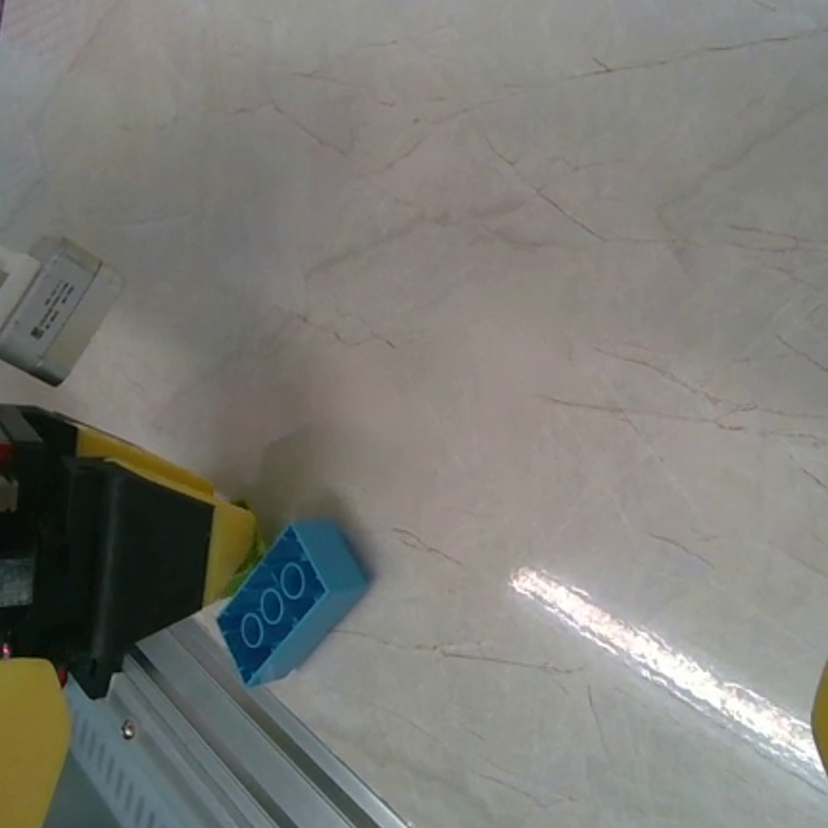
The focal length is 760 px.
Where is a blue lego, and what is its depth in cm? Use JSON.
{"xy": [308, 581], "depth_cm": 26.8}
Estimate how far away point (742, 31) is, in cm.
19.7
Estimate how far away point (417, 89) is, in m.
0.27
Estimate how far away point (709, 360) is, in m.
0.20
